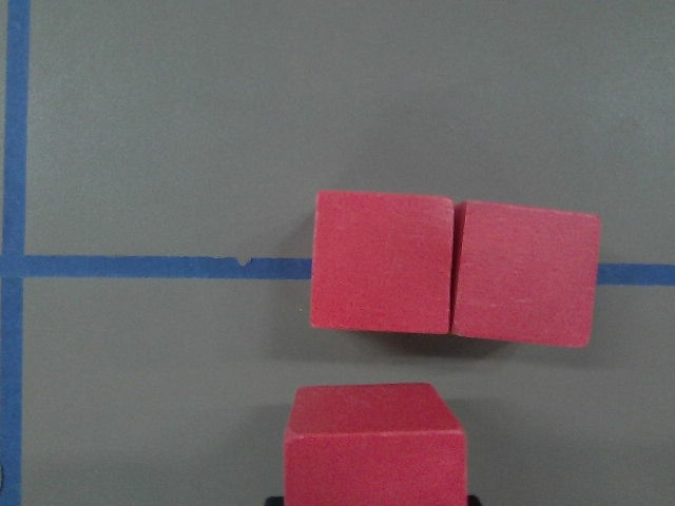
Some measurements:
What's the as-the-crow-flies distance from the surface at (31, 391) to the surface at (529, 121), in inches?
10.3 in.
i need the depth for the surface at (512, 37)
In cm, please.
23.2 cm.
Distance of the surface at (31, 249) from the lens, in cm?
22.2 cm.
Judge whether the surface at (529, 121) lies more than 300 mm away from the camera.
No.
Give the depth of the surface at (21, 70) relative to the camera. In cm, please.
22.3 cm.
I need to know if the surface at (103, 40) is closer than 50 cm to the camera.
Yes.
